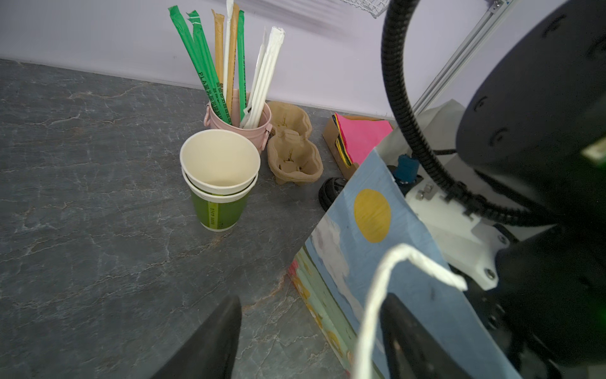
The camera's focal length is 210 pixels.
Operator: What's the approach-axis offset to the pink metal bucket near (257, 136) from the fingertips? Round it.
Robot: Along where the gripper points, the separation between its tips and the pink metal bucket near (257, 136) is 27 cm.
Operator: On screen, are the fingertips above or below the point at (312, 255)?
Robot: The fingertips appear below the point at (312, 255) in the 2D image.
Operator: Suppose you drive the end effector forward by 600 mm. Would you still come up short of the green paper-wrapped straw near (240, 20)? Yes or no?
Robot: no
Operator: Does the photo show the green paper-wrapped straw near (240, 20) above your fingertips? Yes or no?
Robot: Yes.
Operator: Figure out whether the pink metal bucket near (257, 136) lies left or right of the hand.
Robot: Relative to my fingers, the pink metal bucket near (257, 136) is on my left.
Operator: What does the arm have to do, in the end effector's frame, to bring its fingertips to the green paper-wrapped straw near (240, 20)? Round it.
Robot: In the gripper's frame, the offset from the fingertips to the green paper-wrapped straw near (240, 20) is 9 cm left, 15 cm up and 33 cm forward.
